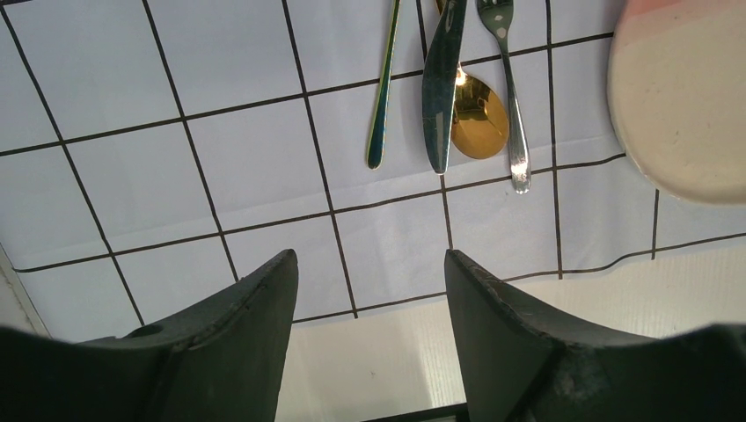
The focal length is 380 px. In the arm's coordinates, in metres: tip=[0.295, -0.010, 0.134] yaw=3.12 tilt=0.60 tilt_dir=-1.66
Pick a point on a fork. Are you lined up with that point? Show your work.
Fork: pixel (510, 97)
Spot straight below the gripper: (364, 188)
Offset right in the image: about 0.100 m
Offset up in the image: about 0.061 m
Image right, in the arm's axes = (cos(yaw), sin(yaw)) = (cos(3.12), sin(3.12)) = (-1.000, 0.022)
Image up, in the arm's axes = (-sin(yaw), cos(yaw)) = (-0.022, -1.000)
Move = offset right * image right + offset up * image up = 0.100 * (-1.000, 0.022) + 0.061 * (-0.022, -1.000) = (-0.101, -0.059) m
Goal = tip + move = (0.295, -0.010) + (-0.101, -0.059) = (0.194, -0.069) m
Length of the move = sqrt((-0.101)^2 + (-0.059)^2) = 0.117 m
Lined up (within 0.02 m)? 0.117 >= 0.02, so no
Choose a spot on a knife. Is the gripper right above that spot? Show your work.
Knife: pixel (442, 88)
Spot straight below the gripper: (364, 188)
Offset right in the image: about 0.051 m
Offset up in the image: about 0.067 m
Image right, in the arm's axes = (cos(yaw), sin(yaw)) = (cos(3.12), sin(3.12)) = (-1.000, 0.022)
Image up, in the arm's axes = (-sin(yaw), cos(yaw)) = (-0.022, -1.000)
Move = offset right * image right + offset up * image up = 0.051 * (-1.000, 0.022) + 0.067 * (-0.022, -1.000) = (-0.052, -0.066) m
Goal = tip + move = (0.295, -0.010) + (-0.052, -0.066) = (0.243, -0.076) m
Length of the move = sqrt((-0.052)^2 + (-0.066)^2) = 0.084 m
Lined up (within 0.02 m)? 0.084 >= 0.02, so no
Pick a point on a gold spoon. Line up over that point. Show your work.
Gold spoon: pixel (479, 118)
Spot straight below the gripper: (364, 188)
Offset right in the image: about 0.074 m
Offset up in the image: about 0.049 m
Image right, in the arm's axes = (cos(yaw), sin(yaw)) = (cos(3.12), sin(3.12)) = (-1.000, 0.022)
Image up, in the arm's axes = (-sin(yaw), cos(yaw)) = (-0.022, -1.000)
Move = offset right * image right + offset up * image up = 0.074 * (-1.000, 0.022) + 0.049 * (-0.022, -1.000) = (-0.075, -0.047) m
Goal = tip + move = (0.295, -0.010) + (-0.075, -0.047) = (0.220, -0.057) m
Length of the move = sqrt((-0.075)^2 + (-0.047)^2) = 0.089 m
Lined up before moving (within 0.02 m)? 0.089 >= 0.02, so no
